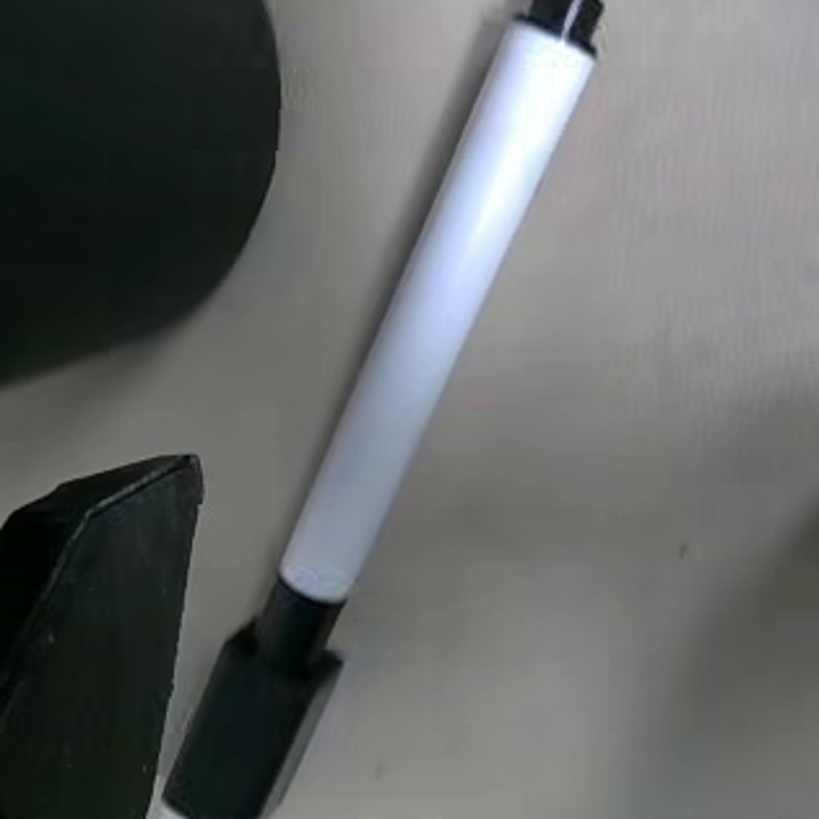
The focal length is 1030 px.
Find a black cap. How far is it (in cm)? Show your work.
Pixel: (250, 739)
Edge pixels: (195, 710), (301, 758)
Span in pixels = √((301 - 195)² + (758 - 710)²) = 116 px
Real span ≈ 1.4 cm
Depth = focal length × real span / span in pixels = 1030 × 1.4 / 116 = 12.4 cm
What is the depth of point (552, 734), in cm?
11.4
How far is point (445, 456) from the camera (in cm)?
11.4
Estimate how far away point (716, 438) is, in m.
0.105
